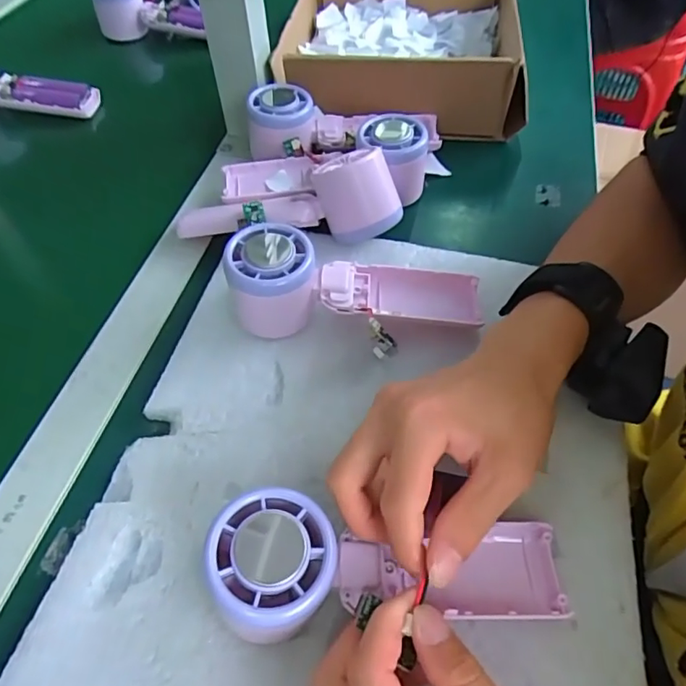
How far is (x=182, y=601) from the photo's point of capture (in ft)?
0.86

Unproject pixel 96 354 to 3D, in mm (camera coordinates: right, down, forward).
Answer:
(-167, 8, 361)

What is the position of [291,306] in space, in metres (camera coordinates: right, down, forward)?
(-0.035, -0.025, 0.356)

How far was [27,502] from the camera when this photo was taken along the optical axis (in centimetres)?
30.1

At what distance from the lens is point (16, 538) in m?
0.29

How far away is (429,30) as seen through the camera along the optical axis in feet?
1.89

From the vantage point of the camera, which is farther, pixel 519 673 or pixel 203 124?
pixel 203 124

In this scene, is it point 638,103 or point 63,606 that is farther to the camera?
point 638,103

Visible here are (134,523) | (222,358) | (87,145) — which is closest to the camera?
(134,523)

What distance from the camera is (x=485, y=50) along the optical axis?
564 millimetres

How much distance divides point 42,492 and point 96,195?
1.406 feet

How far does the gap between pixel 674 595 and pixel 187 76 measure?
71.5 cm

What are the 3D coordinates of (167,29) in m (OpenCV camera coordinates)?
(-0.202, -0.362, 0.609)

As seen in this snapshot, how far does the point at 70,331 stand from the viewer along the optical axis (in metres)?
0.76

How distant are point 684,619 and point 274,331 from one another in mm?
276

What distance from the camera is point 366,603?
0.736 ft

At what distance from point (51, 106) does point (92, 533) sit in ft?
1.44

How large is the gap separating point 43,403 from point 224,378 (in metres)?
0.58

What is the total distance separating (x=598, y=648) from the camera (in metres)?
0.25

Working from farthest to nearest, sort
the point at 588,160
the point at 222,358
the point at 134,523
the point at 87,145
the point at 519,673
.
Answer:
the point at 87,145 > the point at 588,160 > the point at 222,358 > the point at 134,523 > the point at 519,673

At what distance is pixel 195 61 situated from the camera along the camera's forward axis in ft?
2.13

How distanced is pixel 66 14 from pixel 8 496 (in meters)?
0.66

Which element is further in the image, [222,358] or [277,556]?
[222,358]
